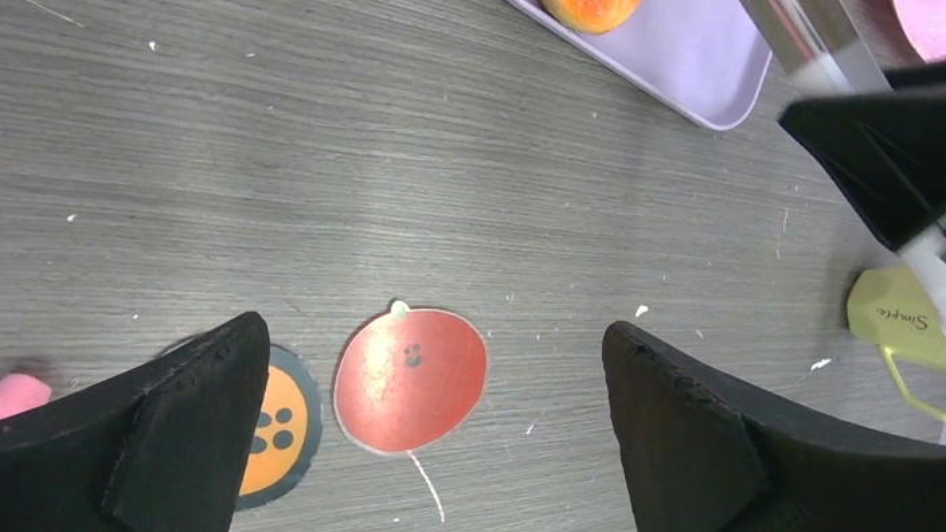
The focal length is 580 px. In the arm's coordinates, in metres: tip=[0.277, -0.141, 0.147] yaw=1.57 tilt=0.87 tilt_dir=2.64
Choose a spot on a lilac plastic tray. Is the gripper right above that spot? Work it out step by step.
Lilac plastic tray: pixel (690, 50)
Spot straight below the gripper: (293, 265)
Gap right in the image: about 0.242 m
Gap up in the image: about 0.117 m
Image right, in the arm's axes = (cos(yaw), sin(yaw)) = (cos(1.57), sin(1.57)) = (0.001, 1.000)
Image up, in the arm's axes = (-sin(yaw), cos(yaw)) = (-1.000, 0.001)
Move = gap right * image right + gap up * image up = 0.242 * (0.001, 1.000) + 0.117 * (-1.000, 0.001) = (-0.117, 0.242) m
Target = tip + move = (0.277, -0.141) + (-0.117, 0.242) = (0.160, 0.101) m
Distance to move = sqrt((-0.117)^2 + 0.242^2) = 0.269 m
Lined up (within 0.02 m)? 0.269 >= 0.02, so no
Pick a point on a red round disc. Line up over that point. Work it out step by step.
Red round disc: pixel (411, 366)
Spot straight below the gripper: (293, 265)
Gap right in the image: about 0.060 m
Gap up in the image: about -0.057 m
Image right, in the arm's axes = (cos(yaw), sin(yaw)) = (cos(1.57), sin(1.57)) = (0.001, 1.000)
Image up, in the arm's axes = (-sin(yaw), cos(yaw)) = (-1.000, 0.001)
Move = gap right * image right + gap up * image up = 0.060 * (0.001, 1.000) + (-0.057) * (-1.000, 0.001) = (0.057, 0.060) m
Target = tip + move = (0.277, -0.141) + (0.057, 0.060) = (0.334, -0.081) m
Distance to move = sqrt(0.057^2 + 0.060^2) = 0.083 m
Already lined up (within 0.02 m)? 0.083 >= 0.02, so no
